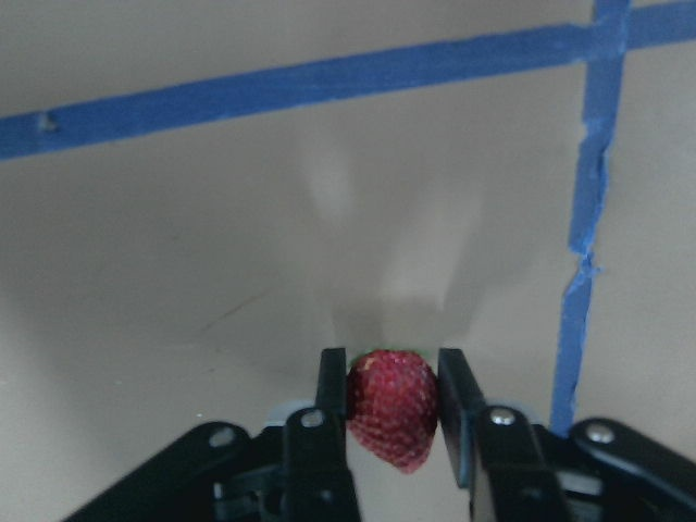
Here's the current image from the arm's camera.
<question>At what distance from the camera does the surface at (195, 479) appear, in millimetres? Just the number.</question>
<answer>93</answer>
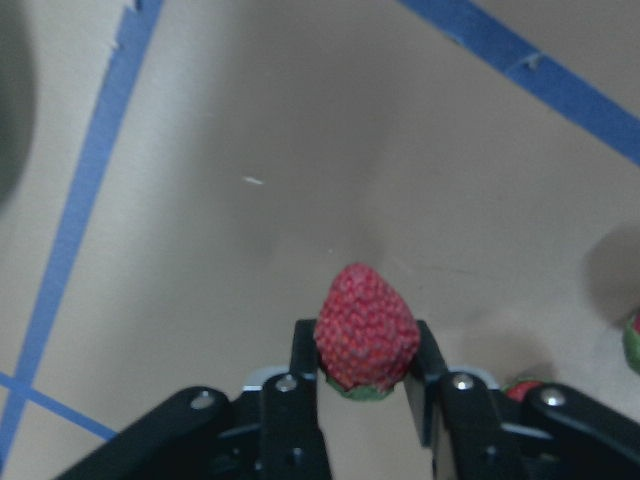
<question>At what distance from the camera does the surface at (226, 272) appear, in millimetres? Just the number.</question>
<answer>174</answer>
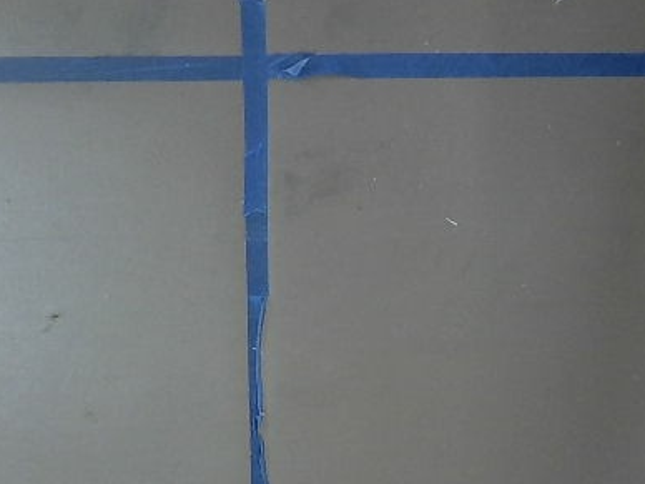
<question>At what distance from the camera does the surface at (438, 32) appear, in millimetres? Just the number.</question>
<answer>324</answer>
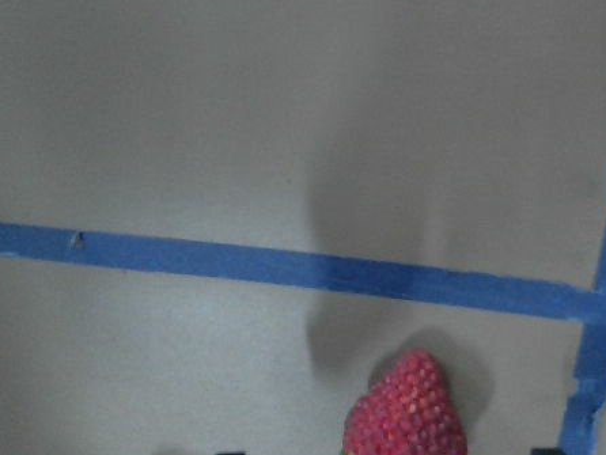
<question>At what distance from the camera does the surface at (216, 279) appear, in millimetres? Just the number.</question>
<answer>168</answer>
